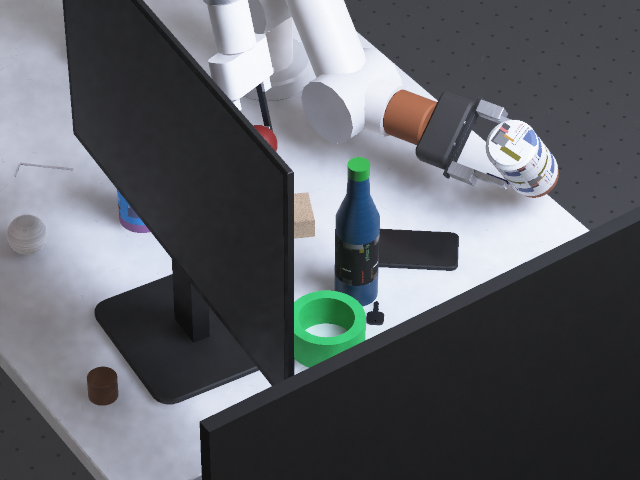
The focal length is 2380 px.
If you measured from the camera, would point [283, 49] or the monitor at [186, 204] be closer? Answer in a sentence.
When point [283, 49] and the monitor at [186, 204] are compared by distance to the camera, the closer is the monitor at [186, 204].
Does point [357, 284] appear closer to the camera than point [500, 98] in this picture?
yes
Please give distance of the key at [375, 315] from point [216, 307]. Answer in a sentence.
The distance of the key at [375, 315] from point [216, 307] is about 0.30 m.
I'd like the distance from the camera to the jar at [522, 158]. Answer in a sentence.
From where the picture was taken, the jar at [522, 158] is about 3.24 m away.
